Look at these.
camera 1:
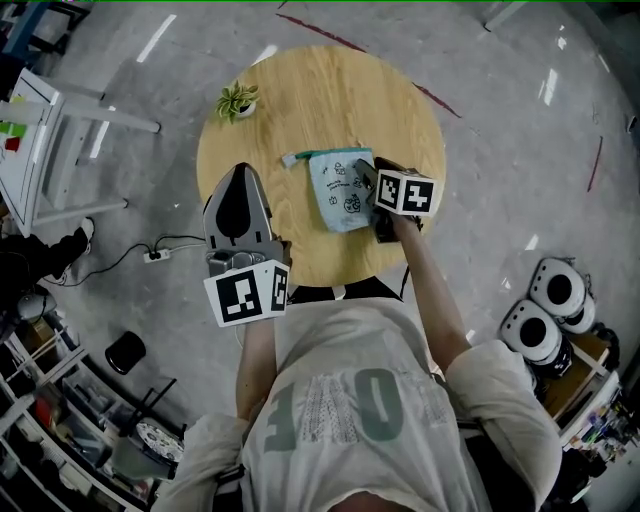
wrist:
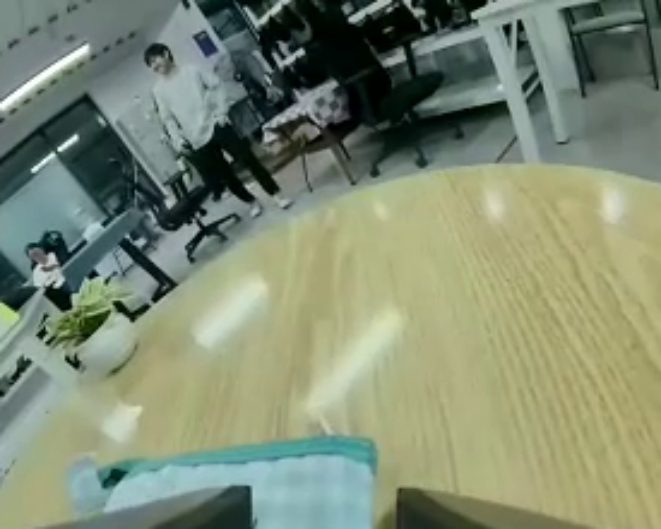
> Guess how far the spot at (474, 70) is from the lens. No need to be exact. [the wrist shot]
Roughly 2.7 m
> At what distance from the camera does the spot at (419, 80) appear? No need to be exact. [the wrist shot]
Roughly 2.2 m
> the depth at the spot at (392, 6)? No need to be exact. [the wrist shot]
Roughly 2.2 m
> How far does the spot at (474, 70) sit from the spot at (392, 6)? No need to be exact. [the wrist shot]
Roughly 0.9 m
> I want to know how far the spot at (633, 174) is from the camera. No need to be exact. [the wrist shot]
Roughly 1.3 m
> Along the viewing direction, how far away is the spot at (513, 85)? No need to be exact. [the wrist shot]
Roughly 1.3 m
